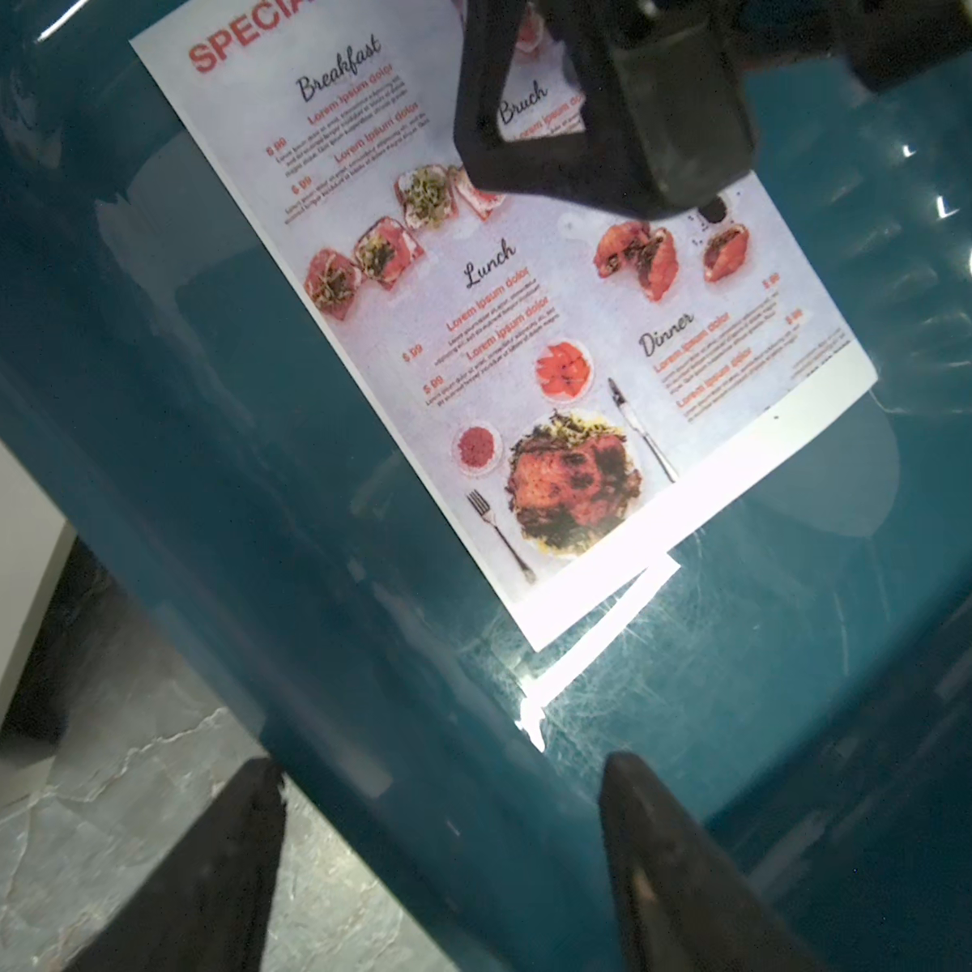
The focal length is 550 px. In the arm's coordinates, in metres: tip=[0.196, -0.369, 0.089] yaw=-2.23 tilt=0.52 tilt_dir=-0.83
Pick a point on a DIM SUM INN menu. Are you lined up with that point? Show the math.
DIM SUM INN menu: pixel (594, 366)
Spot straight below the gripper: (411, 678)
Gap right in the picture ≈ 0.054 m
Gap up in the picture ≈ 0.085 m
Picture right, in the arm's axes = (cos(yaw), sin(yaw)) = (cos(-2.23), sin(-2.23)) = (-0.612, -0.790)
Picture up, in the arm's axes = (-sin(yaw), cos(yaw)) = (0.790, -0.612)
Move = gap right × picture right + gap up × picture up = 0.054 × (-0.612, -0.790) + 0.085 × (0.790, -0.612) = (0.034, -0.095) m
Goal = tip + move = (0.196, -0.369) + (0.034, -0.095) = (0.230, -0.464) m
Distance to move = √(0.034² + (-0.095)²) = 0.101 m
Lined up (within 0.02 m)? 0.101 ≥ 0.02, so no
